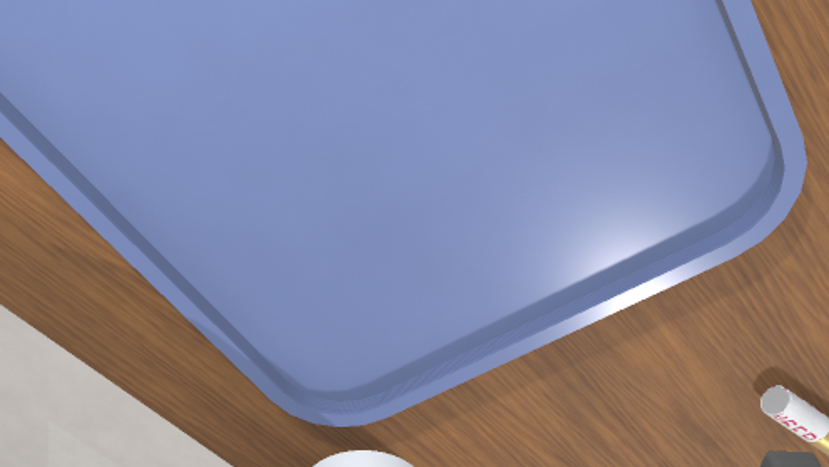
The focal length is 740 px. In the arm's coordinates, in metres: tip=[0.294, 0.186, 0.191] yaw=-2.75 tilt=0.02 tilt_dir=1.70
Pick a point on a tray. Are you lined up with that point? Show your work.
Tray: pixel (358, 82)
Where the gripper would land: (379, 45)
Error right in the image: about -0.007 m
Error up in the image: about -0.013 m
Image right, in the arm's axes = (cos(yaw), sin(yaw)) = (cos(-2.75), sin(-2.75)) = (-0.924, -0.382)
Image up, in the arm's axes = (-sin(yaw), cos(yaw)) = (0.382, -0.924)
Move = error right * image right + error up * image up = -0.007 * (-0.924, -0.382) + (-0.013) * (0.382, -0.924) = (0.002, 0.015) m
Goal = tip + move = (0.294, 0.186) + (0.002, 0.015) = (0.296, 0.201) m
Length of the move = sqrt(0.002^2 + 0.015^2) = 0.015 m
Lined up (within 0.02 m)? 0.015 < 0.02, so yes
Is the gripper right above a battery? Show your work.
Battery: pixel (809, 424)
Where the gripper would land: (379, 45)
Error right in the image: about 0.192 m
Error up in the image: about -0.156 m
Image right, in the arm's axes = (cos(yaw), sin(yaw)) = (cos(-2.75), sin(-2.75)) = (-0.924, -0.382)
Image up, in the arm's axes = (-sin(yaw), cos(yaw)) = (0.382, -0.924)
Move = error right * image right + error up * image up = 0.192 * (-0.924, -0.382) + (-0.156) * (0.382, -0.924) = (-0.237, 0.071) m
Goal = tip + move = (0.294, 0.186) + (-0.237, 0.071) = (0.057, 0.257) m
Length of the move = sqrt((-0.237)^2 + 0.071^2) = 0.247 m
Lined up (within 0.02 m)? 0.247 >= 0.02, so no
